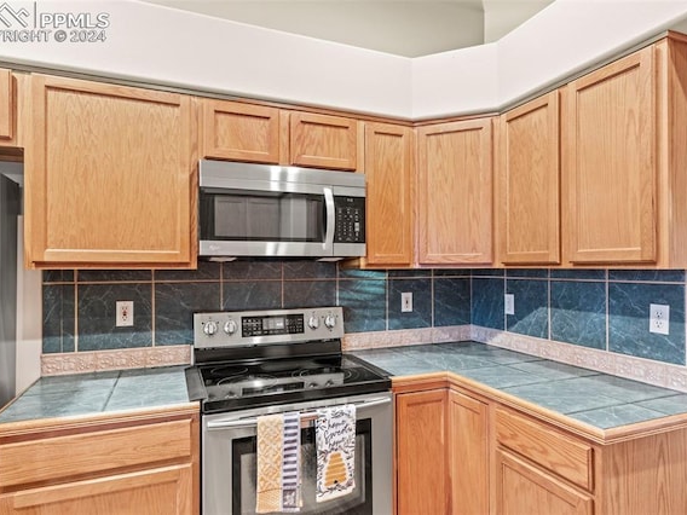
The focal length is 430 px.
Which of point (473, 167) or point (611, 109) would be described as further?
point (473, 167)

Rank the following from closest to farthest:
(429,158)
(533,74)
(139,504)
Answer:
(139,504) < (533,74) < (429,158)

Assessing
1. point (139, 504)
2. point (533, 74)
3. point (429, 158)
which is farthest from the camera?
point (429, 158)

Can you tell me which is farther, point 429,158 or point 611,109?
point 429,158

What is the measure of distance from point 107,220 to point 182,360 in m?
0.76

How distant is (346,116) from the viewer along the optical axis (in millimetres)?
2082

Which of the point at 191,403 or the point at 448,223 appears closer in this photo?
the point at 191,403

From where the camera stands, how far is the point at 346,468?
1701mm

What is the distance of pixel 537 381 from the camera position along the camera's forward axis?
1763 millimetres

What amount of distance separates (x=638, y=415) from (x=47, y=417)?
1881 millimetres

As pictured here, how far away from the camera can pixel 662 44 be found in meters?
1.38

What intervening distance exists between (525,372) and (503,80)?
1341mm

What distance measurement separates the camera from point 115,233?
1711 mm

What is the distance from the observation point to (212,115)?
184cm

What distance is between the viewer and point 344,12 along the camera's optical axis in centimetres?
239

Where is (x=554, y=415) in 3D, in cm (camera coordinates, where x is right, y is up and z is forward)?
(68, -51, 139)

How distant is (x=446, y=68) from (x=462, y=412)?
162 cm

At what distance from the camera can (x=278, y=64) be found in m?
1.93

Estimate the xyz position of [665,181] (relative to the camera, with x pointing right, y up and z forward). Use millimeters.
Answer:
(1019, 239, 1367)

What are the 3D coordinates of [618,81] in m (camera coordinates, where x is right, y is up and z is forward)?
(0.96, 0.61, 1.50)

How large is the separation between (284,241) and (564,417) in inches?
49.5

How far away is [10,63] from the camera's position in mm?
1599

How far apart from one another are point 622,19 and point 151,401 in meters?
2.09
